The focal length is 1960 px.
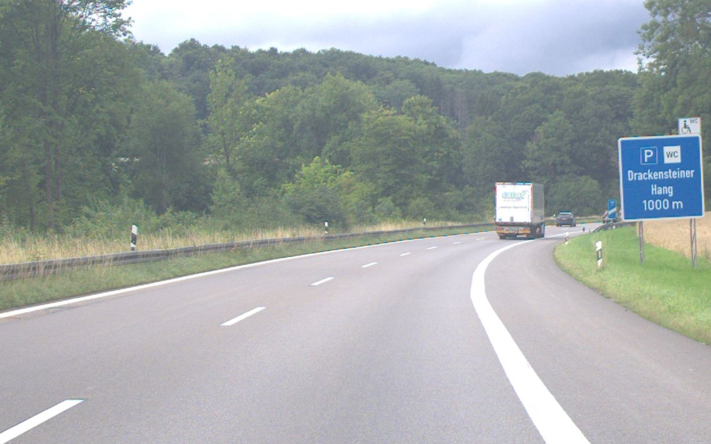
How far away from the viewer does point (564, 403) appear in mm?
16729

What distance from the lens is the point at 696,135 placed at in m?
71.1

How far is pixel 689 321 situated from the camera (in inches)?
1144

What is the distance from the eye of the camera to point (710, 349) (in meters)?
23.5

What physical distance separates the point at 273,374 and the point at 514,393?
112 inches

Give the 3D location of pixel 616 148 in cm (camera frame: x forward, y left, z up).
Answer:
(7130, -950, 265)

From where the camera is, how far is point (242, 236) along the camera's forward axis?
234 ft

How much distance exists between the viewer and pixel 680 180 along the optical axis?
233 feet

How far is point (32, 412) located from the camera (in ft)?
51.4

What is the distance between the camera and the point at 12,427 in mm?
14577

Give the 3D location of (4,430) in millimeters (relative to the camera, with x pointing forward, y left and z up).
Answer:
(14381, 2563, -1515)

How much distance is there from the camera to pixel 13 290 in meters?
33.6

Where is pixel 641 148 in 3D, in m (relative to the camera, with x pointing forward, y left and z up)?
(71.12, -10.39, 2.65)

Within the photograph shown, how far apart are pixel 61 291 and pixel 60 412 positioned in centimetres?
2153

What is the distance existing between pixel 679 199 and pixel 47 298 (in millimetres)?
39942
